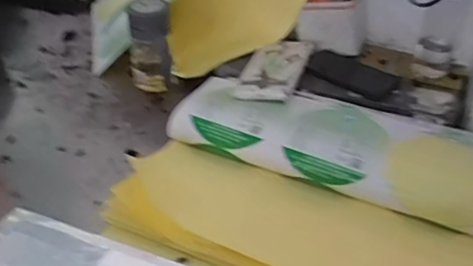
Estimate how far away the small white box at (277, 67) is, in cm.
91.0
